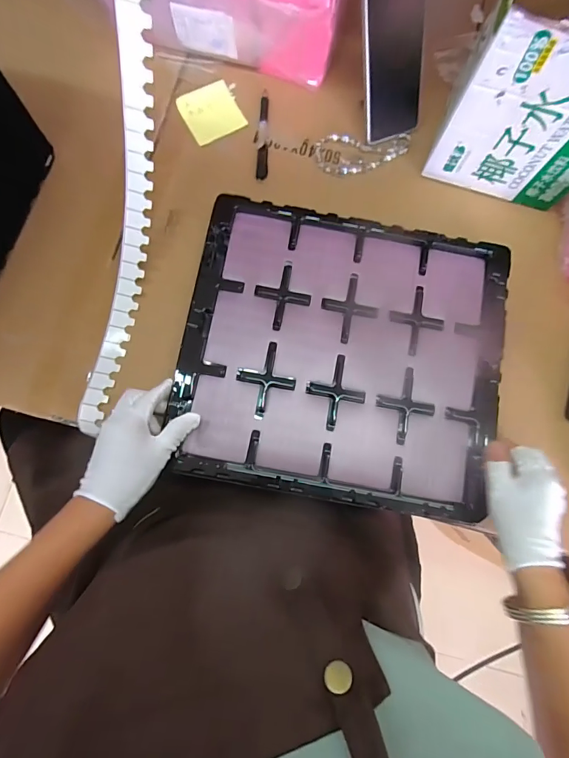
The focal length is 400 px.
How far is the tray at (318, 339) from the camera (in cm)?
46.6
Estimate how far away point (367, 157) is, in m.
0.534
